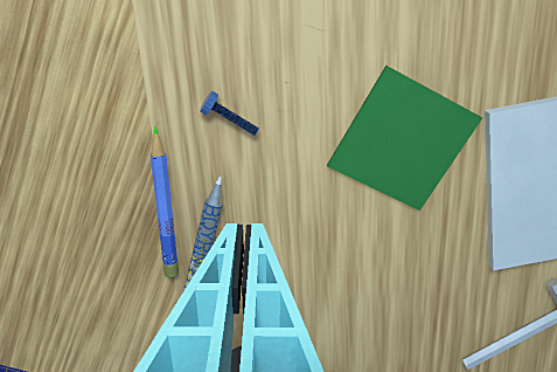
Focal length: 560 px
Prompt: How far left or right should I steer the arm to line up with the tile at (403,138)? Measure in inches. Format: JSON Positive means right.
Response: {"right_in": 3.0}

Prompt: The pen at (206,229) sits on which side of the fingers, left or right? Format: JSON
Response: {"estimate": "left"}

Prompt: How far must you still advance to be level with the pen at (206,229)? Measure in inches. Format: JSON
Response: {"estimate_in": 3.7}

